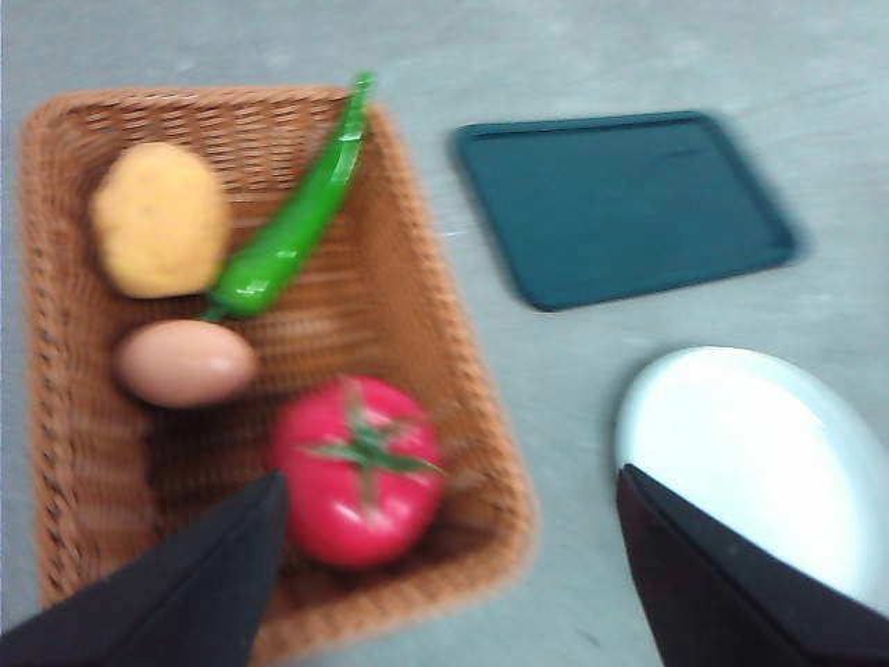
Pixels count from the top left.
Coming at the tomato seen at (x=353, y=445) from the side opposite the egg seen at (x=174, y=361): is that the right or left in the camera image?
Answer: right
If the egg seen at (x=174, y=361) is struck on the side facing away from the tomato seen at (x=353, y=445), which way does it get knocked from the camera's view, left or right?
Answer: right
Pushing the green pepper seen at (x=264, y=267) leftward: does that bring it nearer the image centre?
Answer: no
